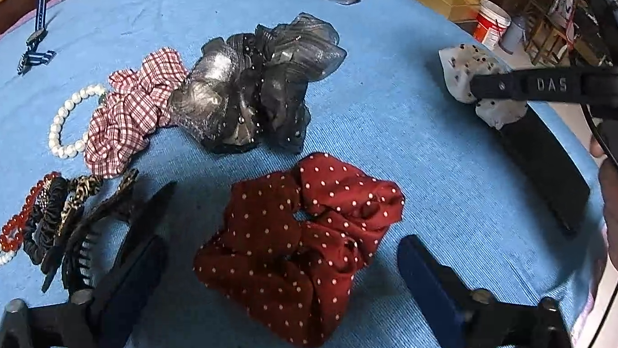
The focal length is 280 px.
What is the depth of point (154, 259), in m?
0.099
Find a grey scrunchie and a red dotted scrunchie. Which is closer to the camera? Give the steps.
Grey scrunchie: pixel (257, 81), depth ≈ 14.0 cm
Red dotted scrunchie: pixel (302, 243), depth ≈ 11.0 cm
Comparison: 11.0 < 14.0
Closer to the camera: red dotted scrunchie
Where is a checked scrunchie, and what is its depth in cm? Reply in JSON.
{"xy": [131, 117], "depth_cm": 15.6}
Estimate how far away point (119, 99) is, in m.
0.166
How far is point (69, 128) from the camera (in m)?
0.185
